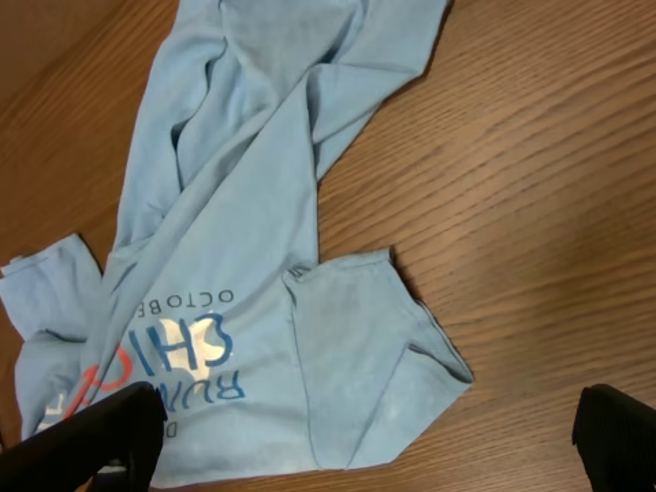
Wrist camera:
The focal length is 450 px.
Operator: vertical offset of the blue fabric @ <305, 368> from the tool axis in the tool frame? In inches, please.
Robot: down by 7.5
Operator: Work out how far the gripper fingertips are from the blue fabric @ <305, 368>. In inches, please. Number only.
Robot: 12.3
